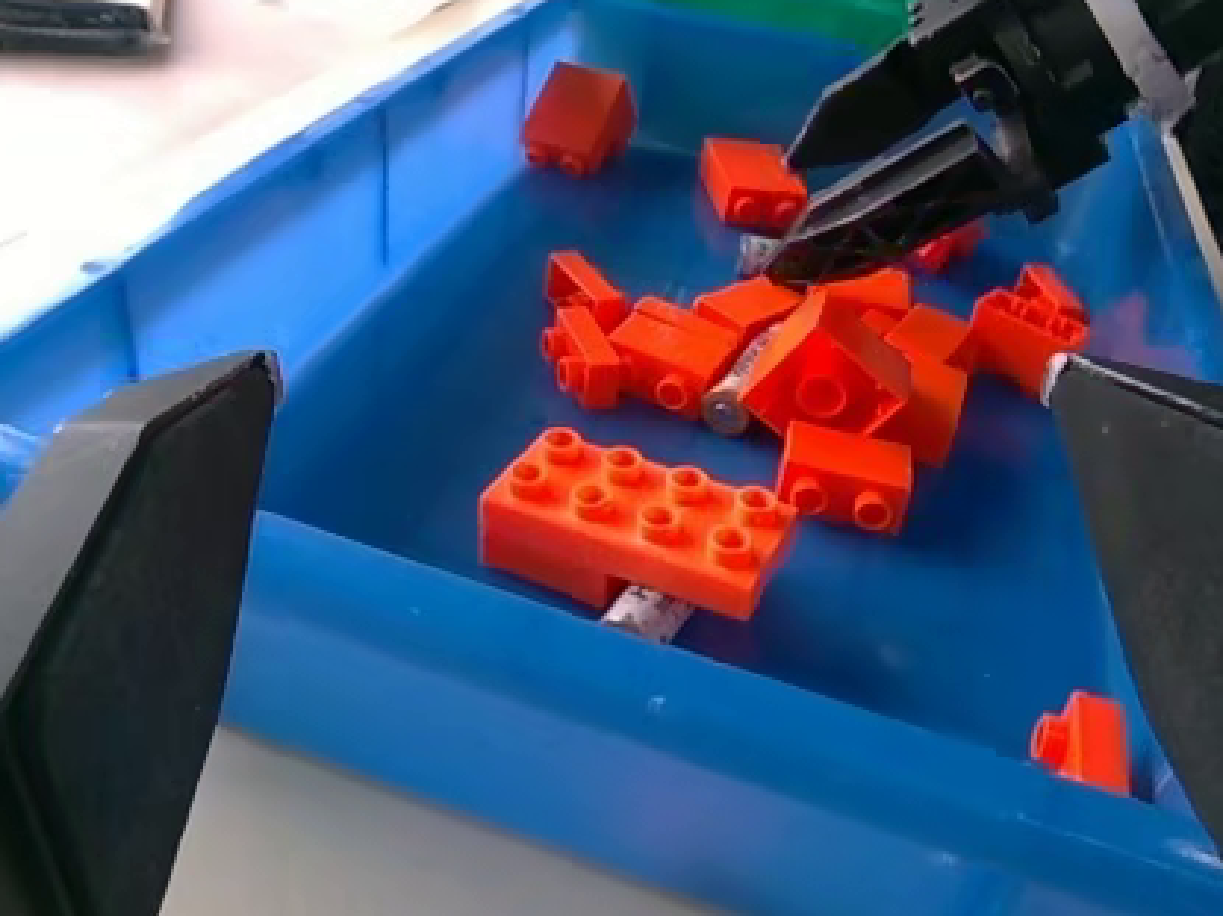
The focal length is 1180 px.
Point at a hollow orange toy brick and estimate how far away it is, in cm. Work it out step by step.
Location: (582, 516)
Endpoints: (487, 490), (770, 574)
Apparent size = √((770 − 487)² + (574 − 490)²) = 295 px
Physical size ≈ 6.0 cm
Distance = focal length × physical size / apparent size = 1180 × 6.0 / 295 = 24.0 cm
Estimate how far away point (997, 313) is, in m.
0.334
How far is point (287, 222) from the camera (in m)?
0.280
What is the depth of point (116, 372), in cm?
23.0
